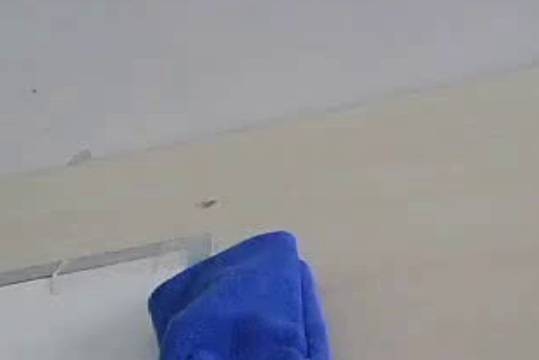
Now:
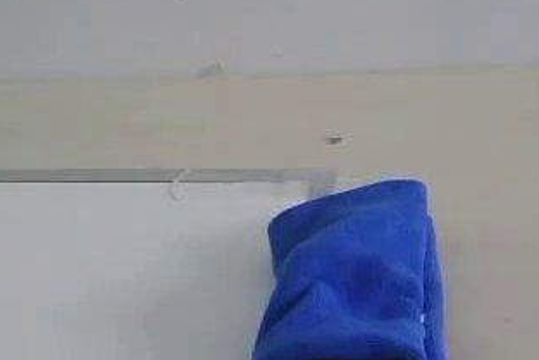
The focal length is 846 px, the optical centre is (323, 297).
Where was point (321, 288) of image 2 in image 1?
[202, 355]
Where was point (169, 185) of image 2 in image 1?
[48, 280]
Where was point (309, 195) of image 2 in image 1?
[185, 264]
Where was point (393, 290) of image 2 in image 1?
[274, 342]
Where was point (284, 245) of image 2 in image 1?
[164, 319]
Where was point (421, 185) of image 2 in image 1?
[288, 234]
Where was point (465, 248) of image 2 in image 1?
[344, 287]
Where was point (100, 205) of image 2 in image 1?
out of view
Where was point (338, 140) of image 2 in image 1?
[211, 203]
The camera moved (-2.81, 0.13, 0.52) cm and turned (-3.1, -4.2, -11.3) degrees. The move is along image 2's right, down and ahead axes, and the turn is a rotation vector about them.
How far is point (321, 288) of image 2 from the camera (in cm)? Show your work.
Match in image 1: (202, 355)
Lens distortion: small
With the camera's turn undone = (202, 355) rotated by (3.1, 4.2, 11.3) degrees = (260, 291)
Shift in x = 260 - 321 = -61 px
Pixels from centre = 260 - 323 = -63 px
Depth = (focal length × move right - pixels from centre × move ahead) / shift = (846 × (-2.81) - (-63) × 0.52) / (-61) = (-2377.26 - (-32.76)) / (-61) = -2344.5 / (-61) = 38.4 cm
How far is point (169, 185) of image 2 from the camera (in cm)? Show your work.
Match in image 1: (48, 280)
Lens distortion: small
With the camera's turn undone = (48, 280) rotated by (3.1, 4.2, 11.3) degrees = (127, 188)
Shift in x = 127 - 169 = -42 px
Pixels from centre = 127 - 323 = -196 px
Depth = (focal length × move right - pixels from centre × move ahead) / shift = (846 × (-2.81) - (-196) × 0.52) / (-42) = (-2377.26 - (-101.92)) / (-42) = -2275.34 / (-42) = 54.2 cm
